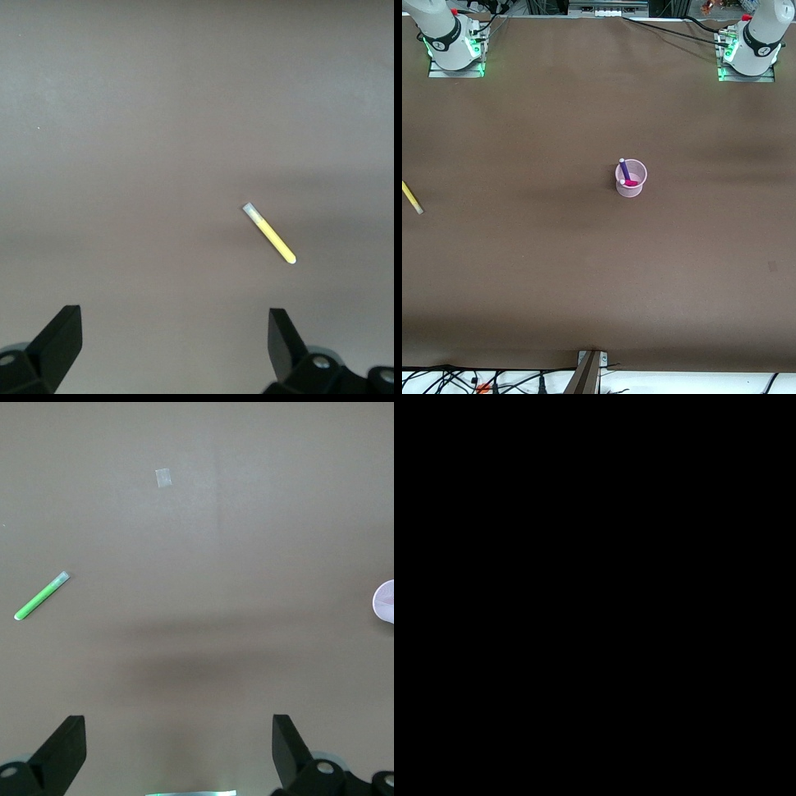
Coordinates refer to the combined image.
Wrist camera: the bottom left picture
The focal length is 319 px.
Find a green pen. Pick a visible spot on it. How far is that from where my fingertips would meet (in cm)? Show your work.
Where the fingertips would meet: pixel (179, 723), depth ≈ 16.4 cm
Green pen: pixel (40, 595), depth ≈ 59.9 cm
Forward = object depth − fingertip depth = 59.9 − 16.4 = 43.5 cm
Right of the fingertips ≈ -29.1 cm
Down from the fingertips ≈ -7.6 cm
Total distance = √(forward² + right² + down²) = √(43.5² + (-29.1)² + (-7.6)²) = 52.9 cm
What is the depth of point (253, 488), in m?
0.566
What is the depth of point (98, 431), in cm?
55.4
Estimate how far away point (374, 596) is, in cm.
59.0
